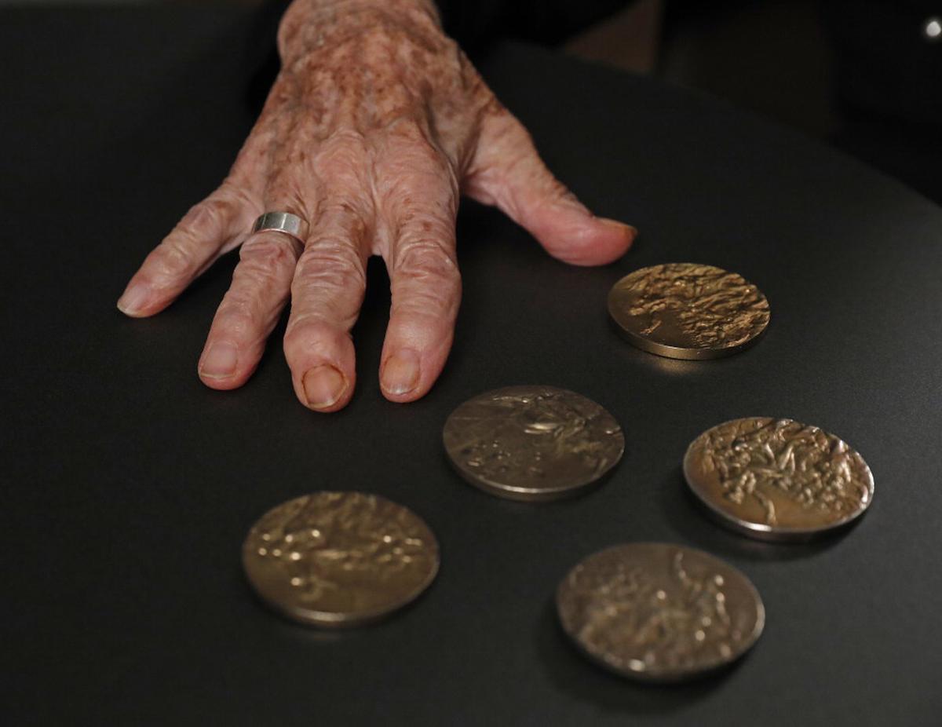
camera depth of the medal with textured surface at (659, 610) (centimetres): 40.8
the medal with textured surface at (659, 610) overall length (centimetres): 5.1
